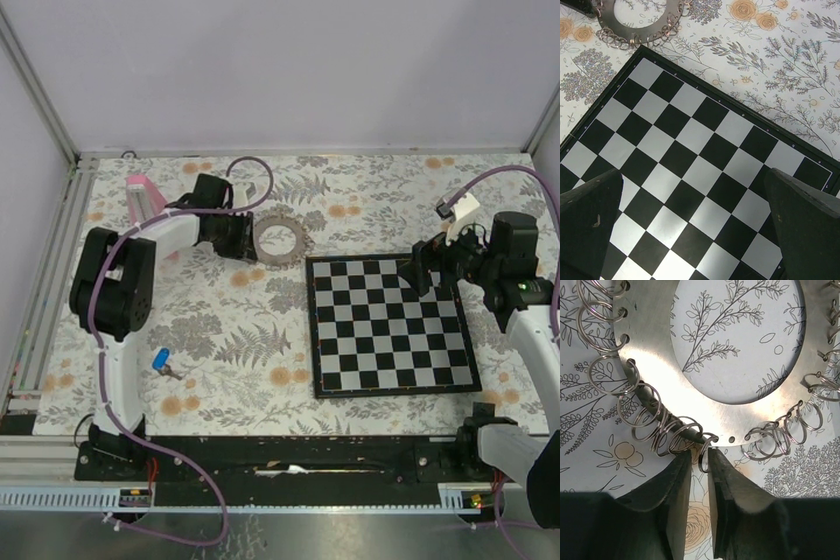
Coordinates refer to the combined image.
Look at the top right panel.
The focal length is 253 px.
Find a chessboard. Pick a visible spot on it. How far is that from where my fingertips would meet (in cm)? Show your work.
Where the fingertips would meet: pixel (693, 173), depth ≈ 14.9 cm
Chessboard: pixel (696, 134), depth ≈ 31.8 cm
Ahead = object depth - fingertip depth = 31.8 - 14.9 = 16.9 cm
Right of the fingertips ≈ 0.3 cm
Down from the fingertips ≈ -2.9 cm
Total distance = √(ahead² + right² + down²) = √(16.9² + 0.3² + (-2.9)²) = 17.1 cm
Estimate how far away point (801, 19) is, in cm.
36.8
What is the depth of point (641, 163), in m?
0.314
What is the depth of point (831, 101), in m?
0.335
